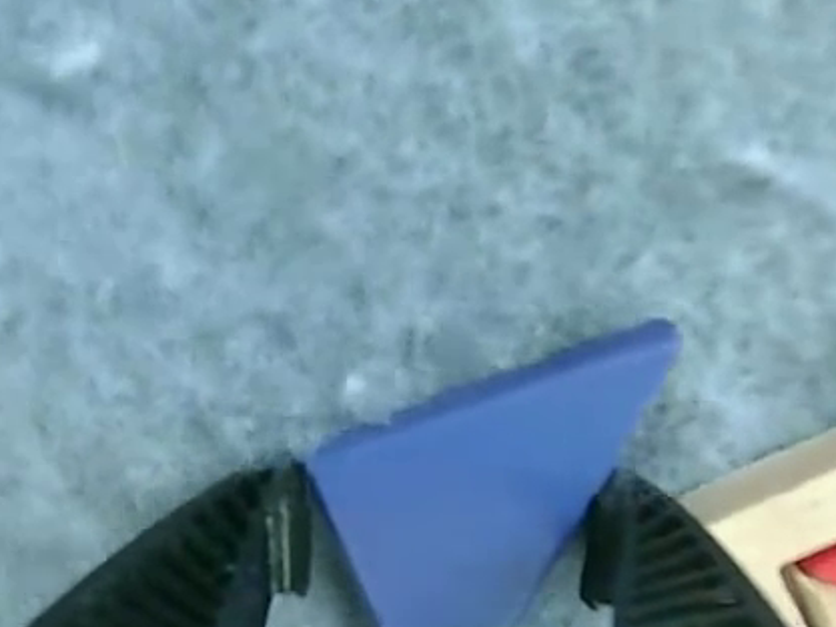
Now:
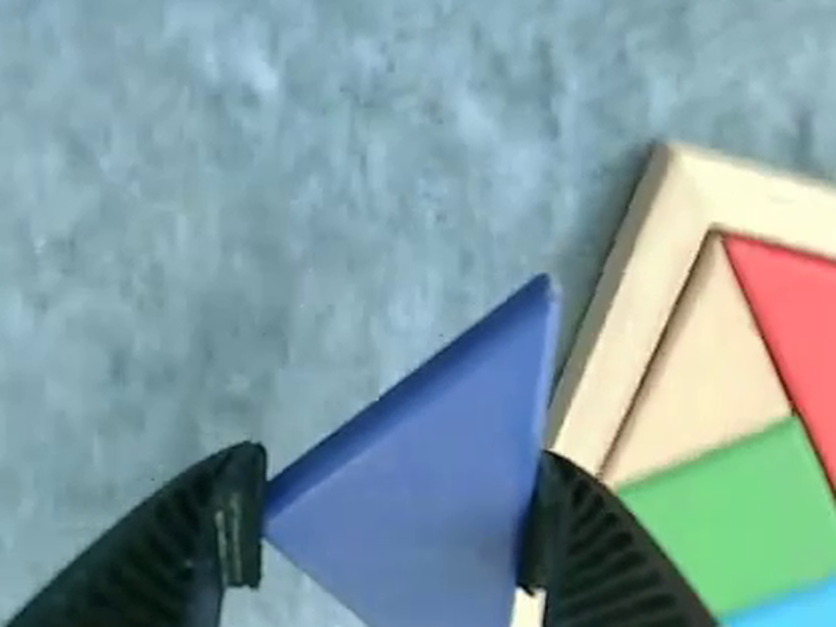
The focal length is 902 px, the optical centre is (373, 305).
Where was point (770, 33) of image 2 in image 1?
out of view
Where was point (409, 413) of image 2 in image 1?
moved
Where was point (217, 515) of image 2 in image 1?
on the gripper
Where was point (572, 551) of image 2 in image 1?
on the gripper
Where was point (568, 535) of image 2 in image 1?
on the gripper
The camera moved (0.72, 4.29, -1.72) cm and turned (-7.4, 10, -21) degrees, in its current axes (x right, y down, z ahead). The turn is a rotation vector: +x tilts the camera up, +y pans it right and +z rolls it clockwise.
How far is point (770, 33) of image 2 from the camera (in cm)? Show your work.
Match in image 1: out of view, so can't triangulate
Estimated depth ~ 13.4 cm
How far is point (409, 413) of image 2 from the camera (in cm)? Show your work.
Match in image 1: it moved, so can't triangulate
Estimated depth ~ 11.0 cm
